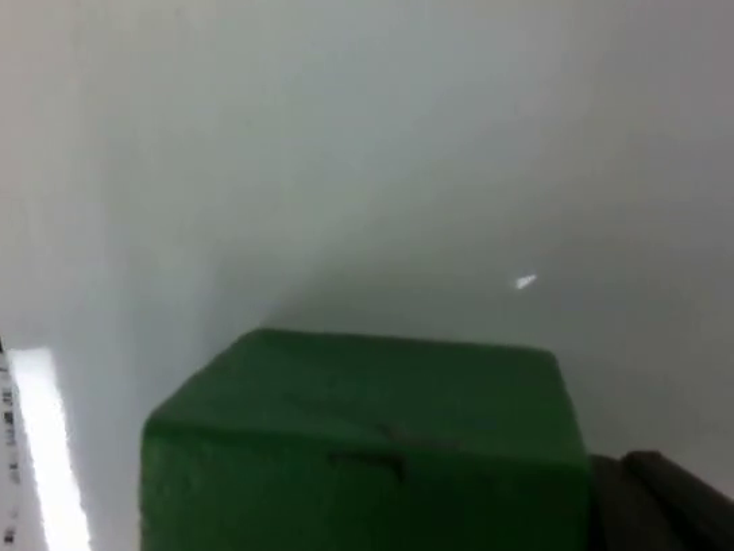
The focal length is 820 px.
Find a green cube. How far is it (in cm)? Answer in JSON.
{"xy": [319, 462], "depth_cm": 9.1}
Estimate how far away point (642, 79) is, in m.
0.122
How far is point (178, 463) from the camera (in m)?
0.096
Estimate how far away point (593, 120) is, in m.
0.124
